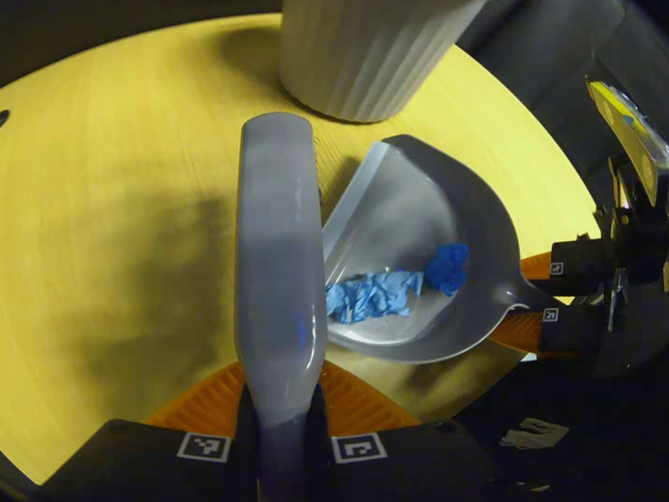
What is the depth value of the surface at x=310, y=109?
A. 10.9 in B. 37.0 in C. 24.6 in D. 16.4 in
A
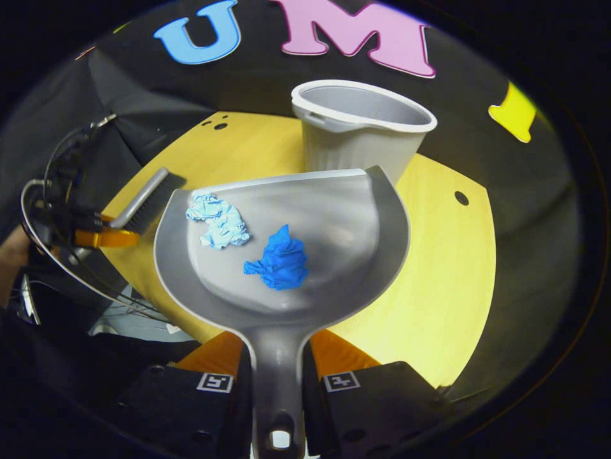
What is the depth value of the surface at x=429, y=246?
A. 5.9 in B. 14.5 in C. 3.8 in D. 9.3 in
B
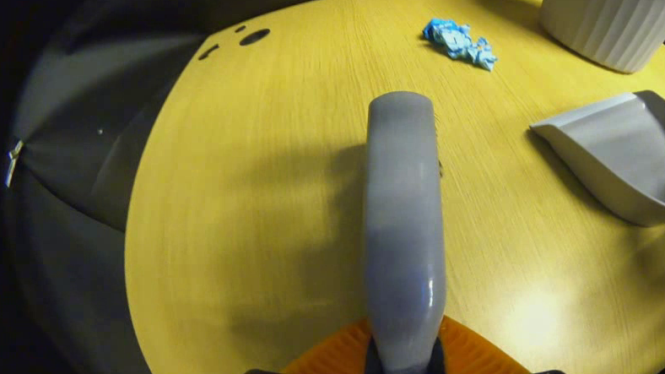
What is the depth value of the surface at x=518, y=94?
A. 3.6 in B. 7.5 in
B
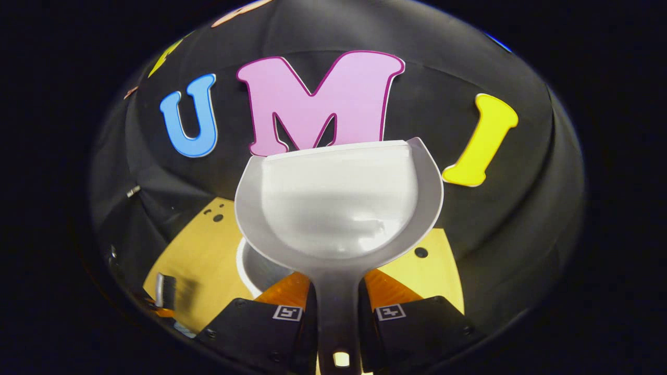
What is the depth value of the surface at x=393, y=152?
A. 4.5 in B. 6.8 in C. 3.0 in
B
